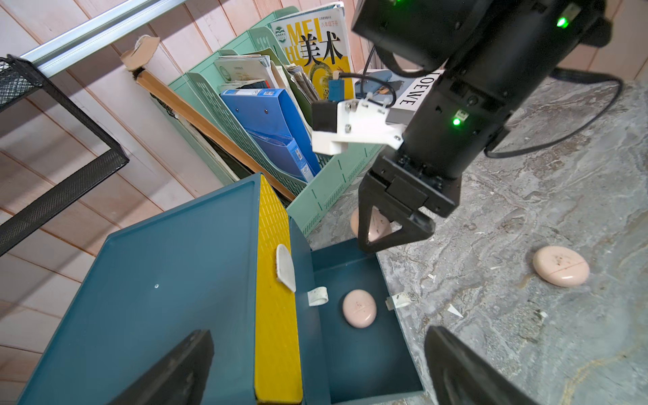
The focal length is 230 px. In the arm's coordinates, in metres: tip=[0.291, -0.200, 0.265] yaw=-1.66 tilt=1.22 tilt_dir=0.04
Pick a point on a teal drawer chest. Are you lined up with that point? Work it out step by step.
Teal drawer chest: at (168, 280)
Going straight down, the gripper lands at: (387, 388)
Error right in the picture ≈ -0.145 m
Error up in the picture ≈ 0.058 m
Picture right, in the arm's axes = (cos(yaw), sin(yaw)) = (cos(-1.66), sin(-1.66)) = (-0.089, -0.996)
Picture up, in the arm's axes = (-sin(yaw), cos(yaw)) = (0.996, -0.089)
Move = error right × picture right + error up × picture up = -0.145 × (-0.089, -0.996) + 0.058 × (0.996, -0.089) = (0.071, 0.139) m
New position = tip + move = (0.291, -0.200) + (0.071, 0.139) = (0.362, -0.061) m
Length of the move = √(0.071² + 0.139²) = 0.156 m
Lined up (within 0.02 m)? 0.156 ≥ 0.02, so no
